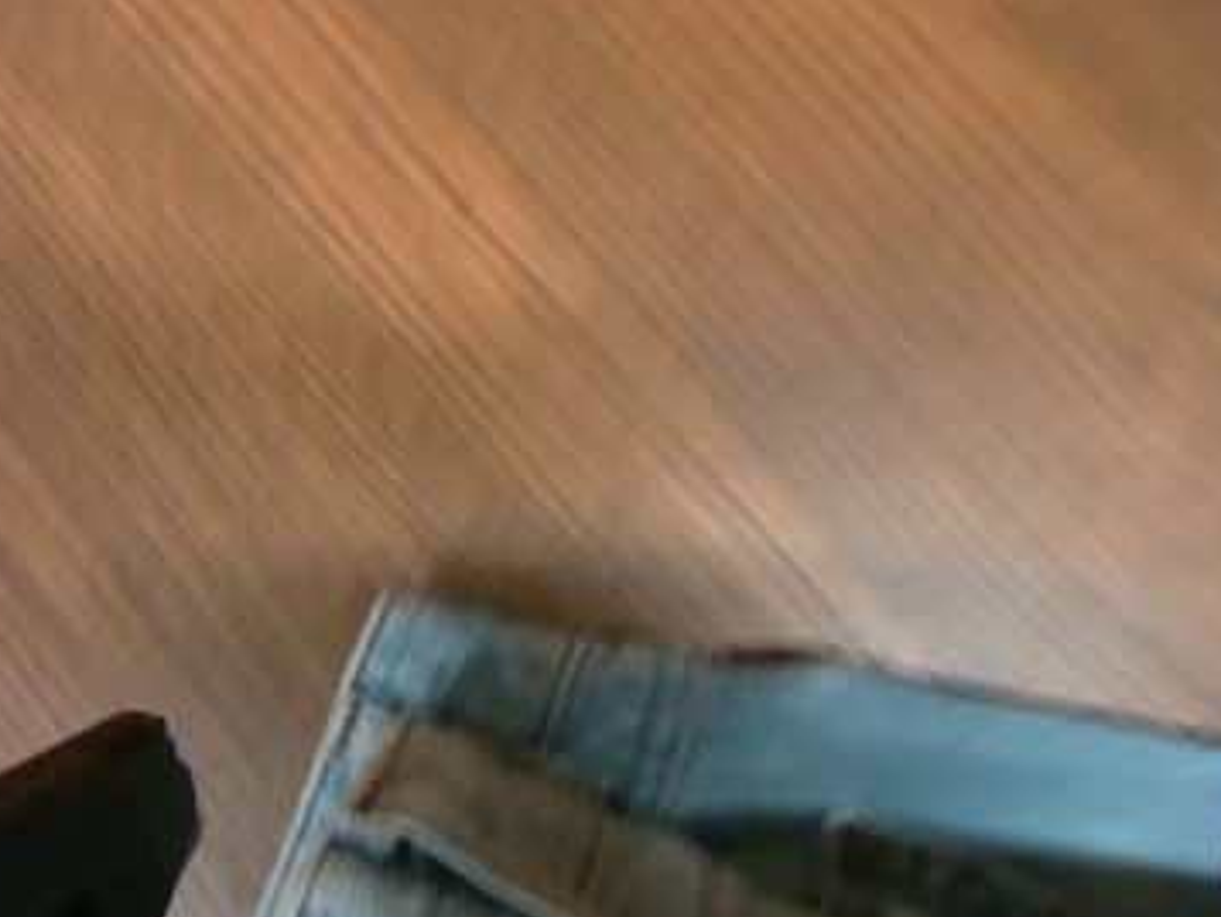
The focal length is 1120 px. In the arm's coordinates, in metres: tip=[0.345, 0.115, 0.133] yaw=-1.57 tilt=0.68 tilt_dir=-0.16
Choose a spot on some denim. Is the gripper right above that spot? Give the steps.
Denim: pixel (617, 816)
Going straight down, the gripper lands at: (619, 687)
Offset right in the image ≈ 0.000 m
Offset up in the image ≈ -0.025 m
Image right, in the arm's axes = (cos(yaw), sin(yaw)) = (cos(-1.57), sin(-1.57)) = (0.001, -1.000)
Image up, in the arm's axes = (-sin(yaw), cos(yaw)) = (1.000, 0.001)
Move = offset right × image right + offset up × image up = 0.000 × (0.001, -1.000) + (-0.025) × (1.000, 0.001) = (-0.025, 0.000) m
New position = tip + move = (0.345, 0.115) + (-0.025, 0.000) = (0.320, 0.115) m
Length of the move = √((-0.025)² + 0.000²) = 0.025 m
Lined up (within 0.02 m)? 0.025 ≥ 0.02, so no
